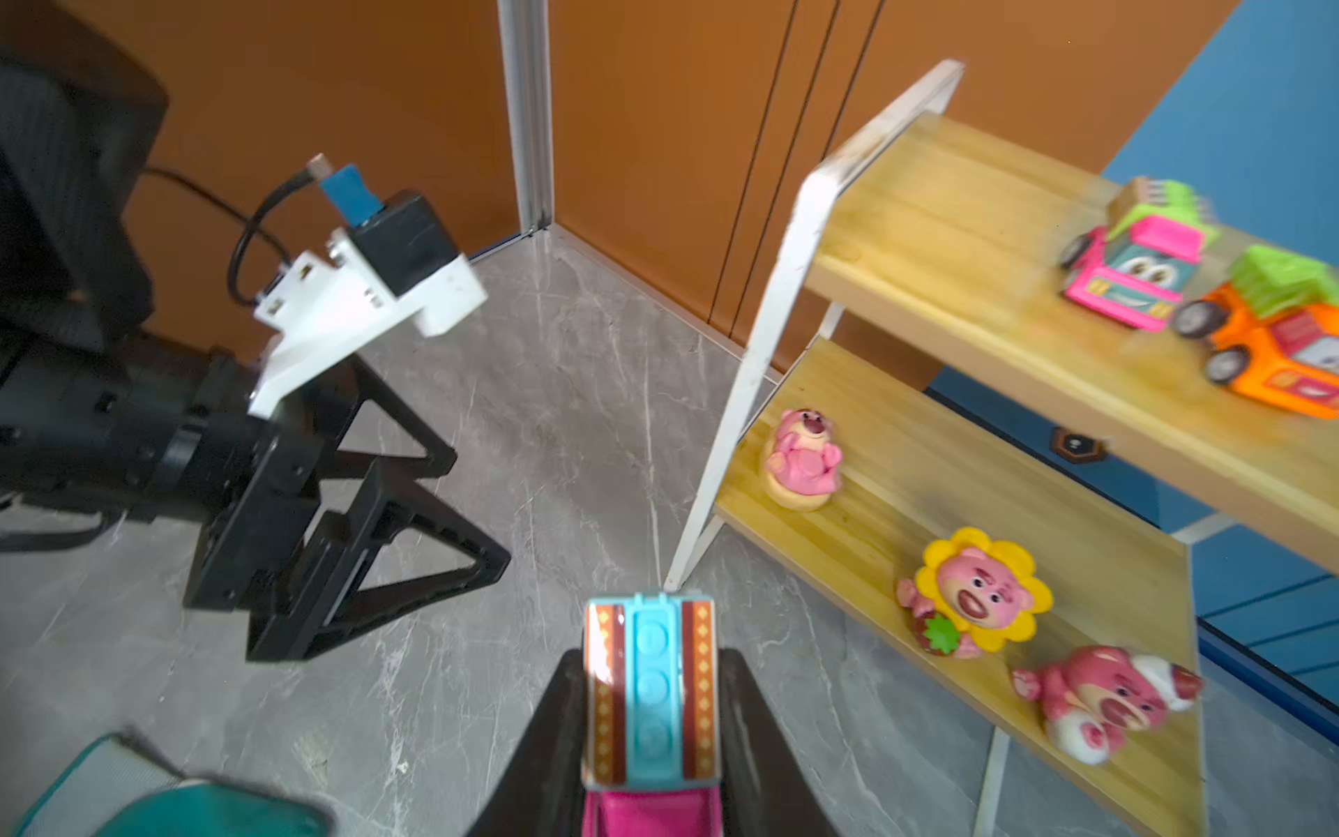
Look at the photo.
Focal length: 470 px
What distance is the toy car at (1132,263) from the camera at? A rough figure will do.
The depth is 16 centimetres.
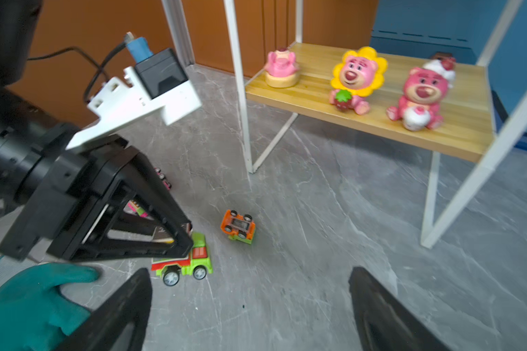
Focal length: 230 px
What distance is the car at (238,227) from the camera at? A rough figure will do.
The depth is 34 centimetres.
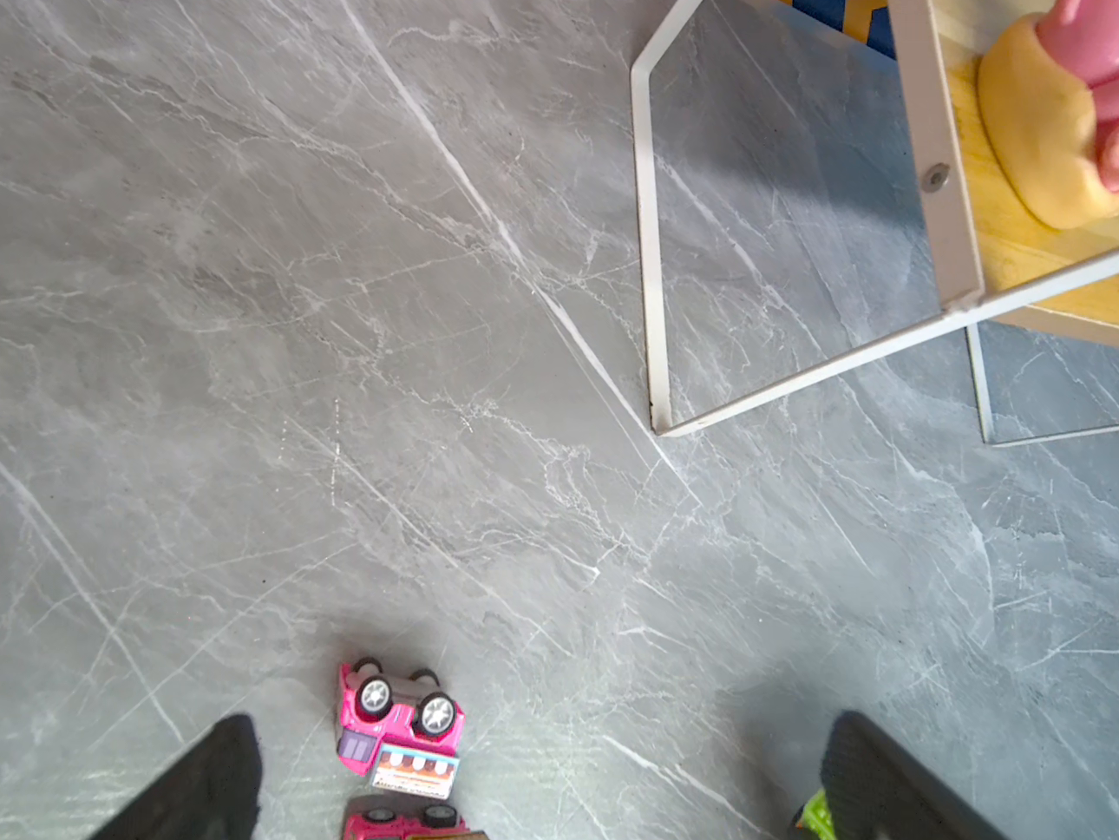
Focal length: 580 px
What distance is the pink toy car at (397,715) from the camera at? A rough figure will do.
The depth is 20 centimetres.
